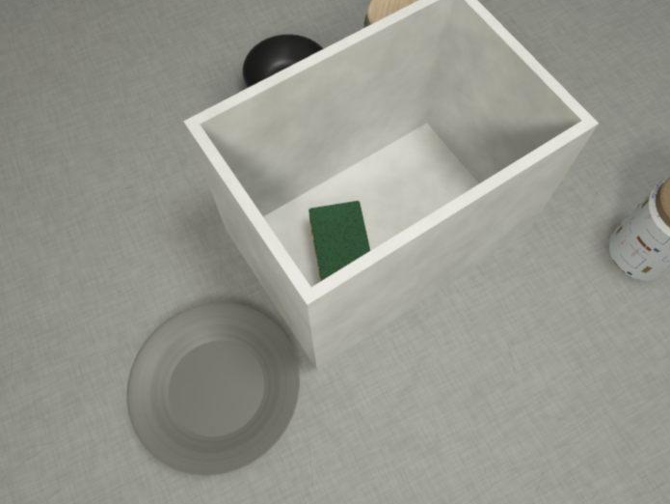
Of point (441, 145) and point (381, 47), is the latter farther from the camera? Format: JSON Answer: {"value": false}
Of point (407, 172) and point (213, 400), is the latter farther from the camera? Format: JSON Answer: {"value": false}
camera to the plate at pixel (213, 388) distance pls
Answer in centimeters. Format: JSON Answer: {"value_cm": 66.4}
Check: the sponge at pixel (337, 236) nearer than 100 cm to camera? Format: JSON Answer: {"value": true}
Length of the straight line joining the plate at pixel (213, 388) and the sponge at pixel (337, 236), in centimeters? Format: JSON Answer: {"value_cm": 21.2}
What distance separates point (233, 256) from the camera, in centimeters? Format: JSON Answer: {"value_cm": 72.9}
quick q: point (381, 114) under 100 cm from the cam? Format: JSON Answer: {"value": true}
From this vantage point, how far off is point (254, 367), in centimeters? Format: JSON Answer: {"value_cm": 67.2}
